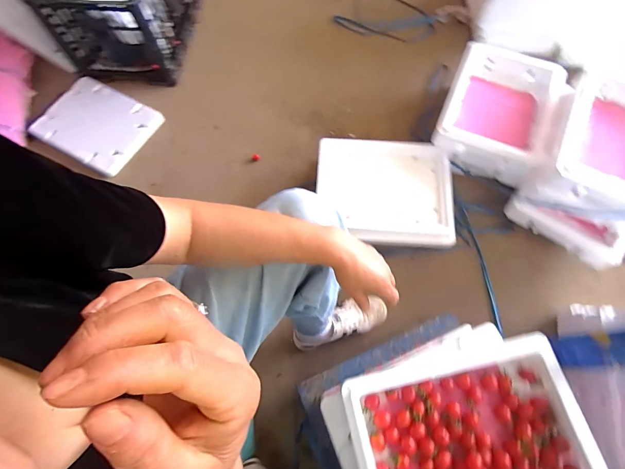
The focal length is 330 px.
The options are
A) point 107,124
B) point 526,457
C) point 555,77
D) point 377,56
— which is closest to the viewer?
point 526,457

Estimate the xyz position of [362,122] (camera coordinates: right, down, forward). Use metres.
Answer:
(0.161, -0.363, 1.080)

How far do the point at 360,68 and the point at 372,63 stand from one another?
49mm

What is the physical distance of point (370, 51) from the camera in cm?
122.8

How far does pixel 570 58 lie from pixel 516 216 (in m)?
0.71

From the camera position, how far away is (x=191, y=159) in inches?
41.97

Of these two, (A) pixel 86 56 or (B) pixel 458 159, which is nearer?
(B) pixel 458 159

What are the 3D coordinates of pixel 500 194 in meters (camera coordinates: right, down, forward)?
(0.545, -0.116, 0.967)

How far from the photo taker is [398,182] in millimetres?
913

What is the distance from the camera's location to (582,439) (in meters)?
0.49

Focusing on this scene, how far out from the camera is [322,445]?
0.70 metres

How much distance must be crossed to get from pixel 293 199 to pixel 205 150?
2.209 ft

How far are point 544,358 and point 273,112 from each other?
0.96 m

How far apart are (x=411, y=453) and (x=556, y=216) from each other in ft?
2.17

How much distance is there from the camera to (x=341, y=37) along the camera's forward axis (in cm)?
126.7

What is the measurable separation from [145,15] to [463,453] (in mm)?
1319

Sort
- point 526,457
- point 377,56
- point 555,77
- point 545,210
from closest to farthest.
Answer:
point 526,457 < point 545,210 < point 555,77 < point 377,56

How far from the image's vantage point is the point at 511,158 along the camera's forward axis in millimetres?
854

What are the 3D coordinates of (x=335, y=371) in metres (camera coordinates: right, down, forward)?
(0.051, 0.304, 0.742)

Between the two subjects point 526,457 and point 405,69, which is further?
point 405,69

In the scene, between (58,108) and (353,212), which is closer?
(353,212)

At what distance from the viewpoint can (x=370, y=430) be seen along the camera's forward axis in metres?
0.54

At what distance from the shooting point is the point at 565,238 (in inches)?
32.52
